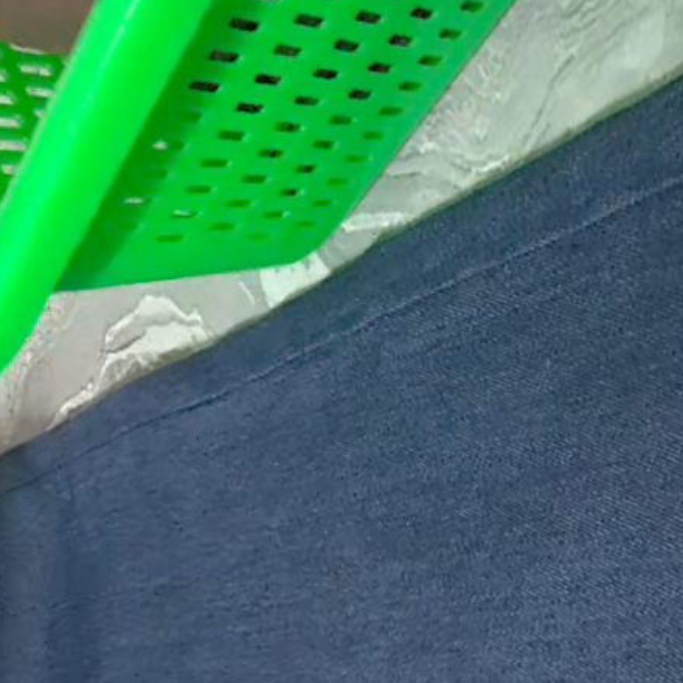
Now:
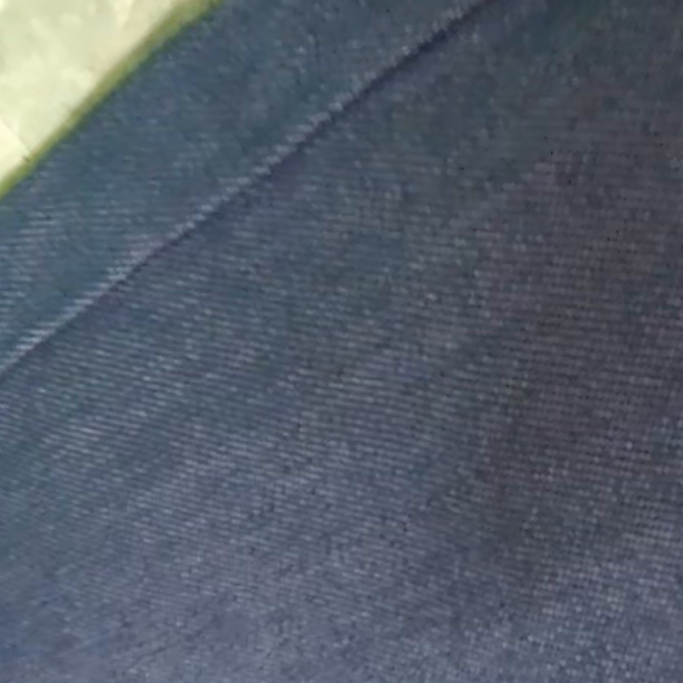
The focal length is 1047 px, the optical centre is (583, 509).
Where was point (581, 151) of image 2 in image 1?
out of view
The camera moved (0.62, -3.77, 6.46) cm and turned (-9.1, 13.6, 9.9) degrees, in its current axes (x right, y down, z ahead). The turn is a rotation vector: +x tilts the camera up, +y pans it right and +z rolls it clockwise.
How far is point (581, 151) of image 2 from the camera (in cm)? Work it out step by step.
In image 1: out of view, so can't triangulate
Depth ≈ 10.7 cm
